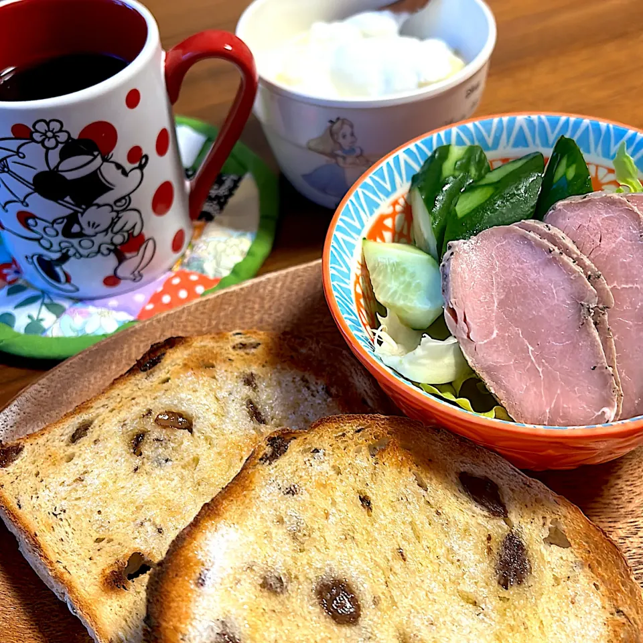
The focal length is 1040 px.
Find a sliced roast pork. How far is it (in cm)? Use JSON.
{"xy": [528, 327], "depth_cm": 32.4}
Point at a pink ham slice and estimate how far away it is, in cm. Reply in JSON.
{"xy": [595, 283], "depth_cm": 32.2}
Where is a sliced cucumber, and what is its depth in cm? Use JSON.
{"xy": [441, 191], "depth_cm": 35.2}
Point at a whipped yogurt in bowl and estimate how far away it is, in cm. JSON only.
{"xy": [358, 59], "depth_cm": 41.3}
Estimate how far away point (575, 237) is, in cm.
33.4
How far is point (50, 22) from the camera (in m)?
0.39
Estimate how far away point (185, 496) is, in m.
0.33
